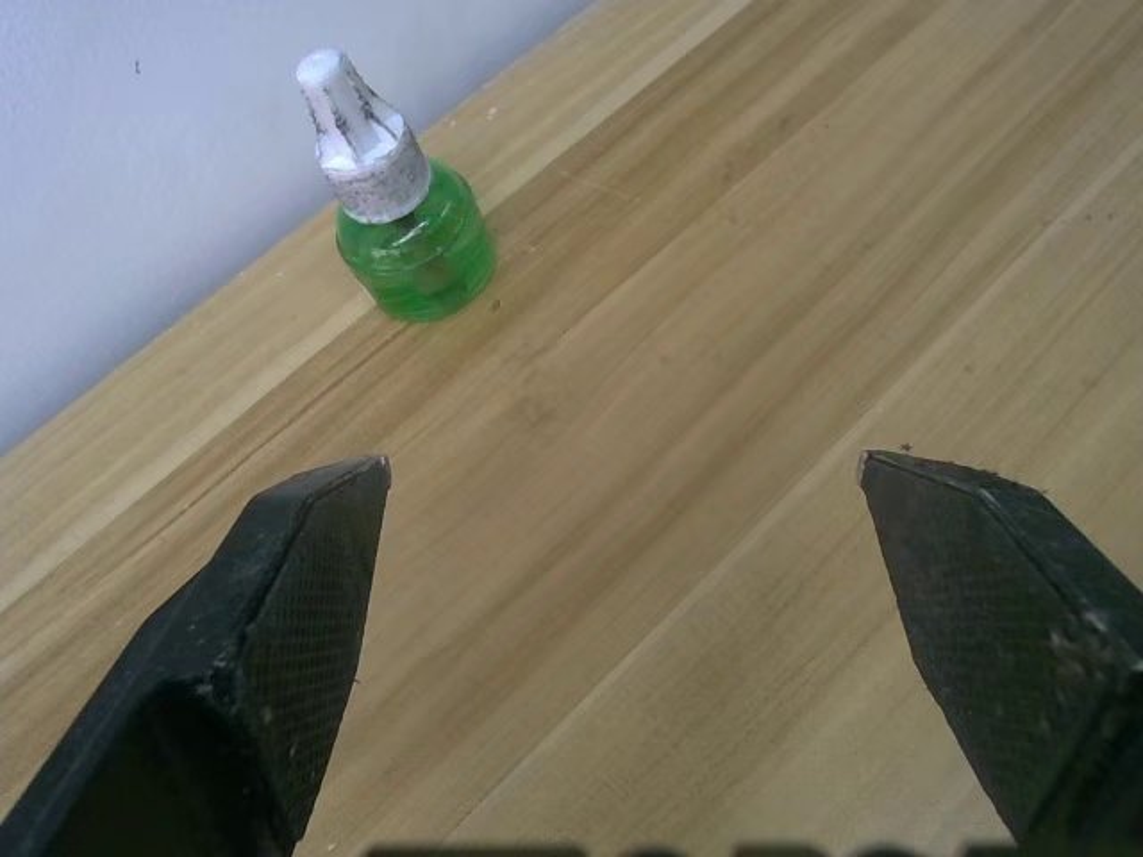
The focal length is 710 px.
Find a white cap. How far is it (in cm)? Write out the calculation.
Location: (375, 165)
Endpoints: (318, 155), (397, 113)
Apparent span = sqrt((397 - 318)^2 + (155 - 113)^2) = 89 px
Physical span ≈ 2.4 cm
Depth = focal length * physical span / apparent span = 710 * 2.4 / 89 = 19.1 cm
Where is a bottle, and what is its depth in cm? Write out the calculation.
Location: (415, 241)
Endpoints: (297, 77), (467, 304)
Apparent span = sqrt((467 - 297)^2 + (304 - 77)^2) = 284 px
Physical span ≈ 8.3 cm
Depth = focal length * physical span / apparent span = 710 * 8.3 / 284 = 20.8 cm
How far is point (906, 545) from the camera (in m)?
0.090
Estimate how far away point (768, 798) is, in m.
0.157
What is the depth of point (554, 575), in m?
0.189
